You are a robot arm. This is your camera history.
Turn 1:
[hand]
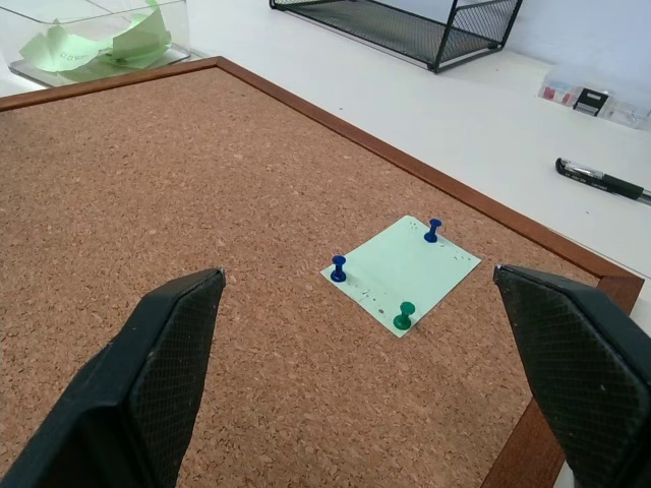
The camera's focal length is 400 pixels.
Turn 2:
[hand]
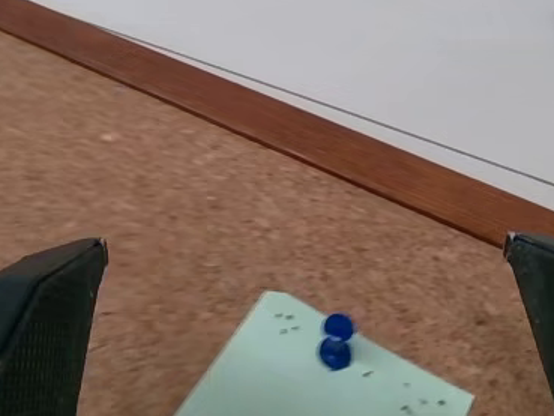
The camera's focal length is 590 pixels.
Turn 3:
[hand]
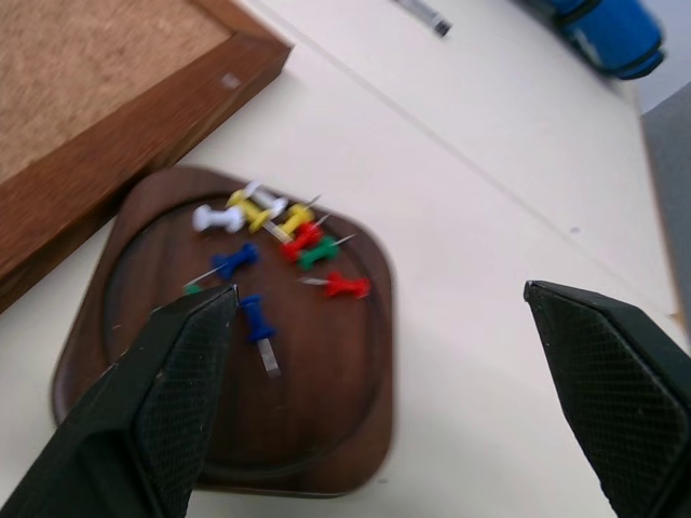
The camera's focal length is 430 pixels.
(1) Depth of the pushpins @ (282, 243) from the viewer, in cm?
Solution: 15.7 centimeters
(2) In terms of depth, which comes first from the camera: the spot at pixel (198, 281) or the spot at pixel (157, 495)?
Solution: the spot at pixel (157, 495)
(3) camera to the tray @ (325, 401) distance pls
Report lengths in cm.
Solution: 14.0 centimeters
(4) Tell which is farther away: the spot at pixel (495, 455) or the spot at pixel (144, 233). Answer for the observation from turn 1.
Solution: the spot at pixel (144, 233)
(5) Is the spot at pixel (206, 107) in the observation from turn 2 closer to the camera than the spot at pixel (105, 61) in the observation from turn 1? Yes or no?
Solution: yes
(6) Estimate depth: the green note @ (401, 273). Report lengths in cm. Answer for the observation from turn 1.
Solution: 20.3 centimeters
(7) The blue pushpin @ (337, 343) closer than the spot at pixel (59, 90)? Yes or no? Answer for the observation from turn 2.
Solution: yes
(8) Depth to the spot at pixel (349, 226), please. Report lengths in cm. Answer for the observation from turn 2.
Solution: 15.4 centimeters
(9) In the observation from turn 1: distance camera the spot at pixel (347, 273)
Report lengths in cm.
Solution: 19.9 centimeters
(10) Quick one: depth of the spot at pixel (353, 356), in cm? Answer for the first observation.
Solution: 16.5 centimeters
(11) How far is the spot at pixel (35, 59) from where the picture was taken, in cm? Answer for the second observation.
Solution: 19.5 centimeters
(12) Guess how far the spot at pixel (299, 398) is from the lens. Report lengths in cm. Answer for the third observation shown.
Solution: 13.6 centimeters
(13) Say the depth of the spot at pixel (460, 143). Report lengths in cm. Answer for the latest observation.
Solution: 26.1 centimeters
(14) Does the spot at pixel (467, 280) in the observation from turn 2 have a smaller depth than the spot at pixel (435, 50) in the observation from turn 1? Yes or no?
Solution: yes
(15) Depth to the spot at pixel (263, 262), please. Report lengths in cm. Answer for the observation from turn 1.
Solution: 19.8 centimeters
